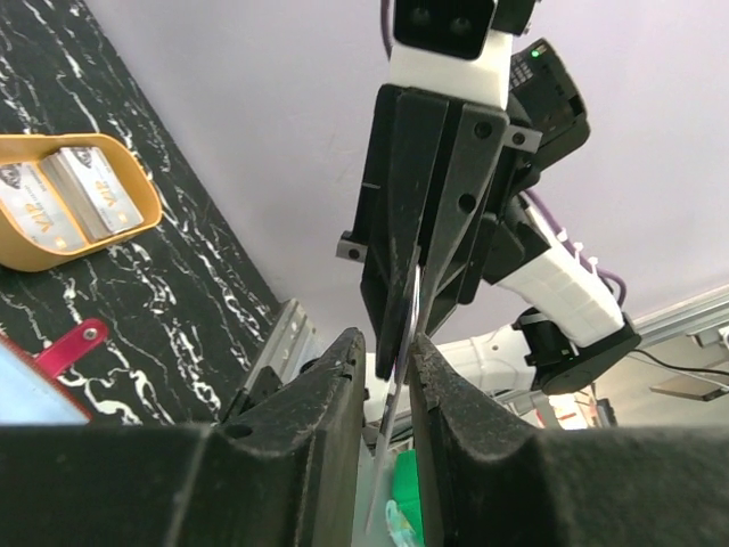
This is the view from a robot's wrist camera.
how much further is the spot at (337,155) than the spot at (85,114) from the cam
I need it in cm.
=> 17.4
how much further is the spot at (289,302) than the spot at (464,154) from the cam
I need it in cm.
=> 62.1
how much further is the spot at (257,163) than the spot at (158,348) from the cam
I need it in cm.
=> 24.0
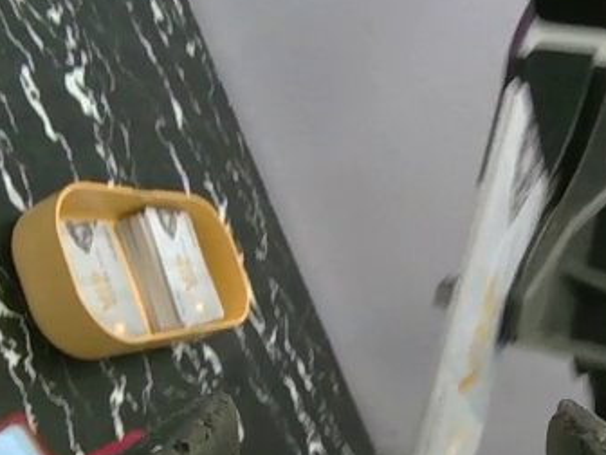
how much further is the spot at (293,298) than the spot at (195,246) from the cam
I need it in cm.
=> 16.8
how much further is the spot at (208,354) than the spot at (500,262) from the cam
I need it in cm.
=> 42.5
